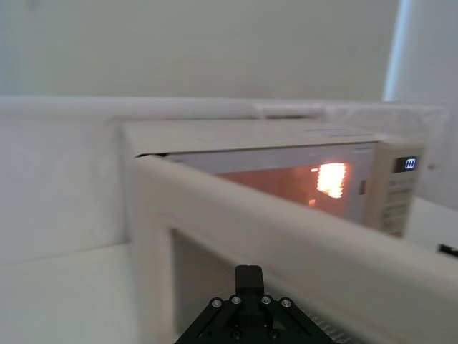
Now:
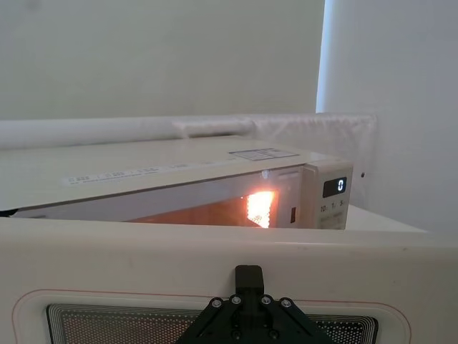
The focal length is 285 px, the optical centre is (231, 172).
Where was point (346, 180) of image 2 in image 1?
[418, 159]
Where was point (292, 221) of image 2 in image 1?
[360, 193]
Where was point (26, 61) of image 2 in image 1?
[139, 50]
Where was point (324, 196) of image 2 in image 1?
[395, 171]
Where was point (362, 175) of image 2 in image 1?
[430, 167]
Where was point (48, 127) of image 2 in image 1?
[156, 104]
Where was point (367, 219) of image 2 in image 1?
[433, 210]
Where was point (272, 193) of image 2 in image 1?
[345, 165]
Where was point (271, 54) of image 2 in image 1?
[343, 42]
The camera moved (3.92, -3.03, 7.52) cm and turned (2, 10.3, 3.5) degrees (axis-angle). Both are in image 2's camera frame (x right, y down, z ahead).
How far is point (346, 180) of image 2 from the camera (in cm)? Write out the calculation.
In image 1: (418, 159)
Lens distortion: small
Without the rotation = (418, 159) rotated by (-2, -10.3, -3.5) degrees = (351, 161)
Parallax in y = 161 − 180 = -19 px
Pixels from centre = 161 − 172 = -11 px
Depth = (focal length × move down − pixels from centre × move ahead) / parallax = (285 × (-3.03) − (-11) × 7.52) / (-19) = (-863.55 − (-82.72)) / (-19) = -780.83 / (-19) = 41.1 cm
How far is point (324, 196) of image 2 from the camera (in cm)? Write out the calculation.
In image 1: (395, 171)
Lens distortion: small
Without the rotation = (395, 171) rotated by (-2, -10.3, -3.5) degrees = (333, 173)
Parallax in y = 173 − 196 = -23 px
Pixels from centre = 173 − 172 = 1 px
Depth = (focal length × move down − pixels from centre × move ahead) / parallax = (285 × (-3.03) − 1 × 7.52) / (-23) = (-863.55 − 7.52) / (-23) = -871.07 / (-23) = 37.9 cm
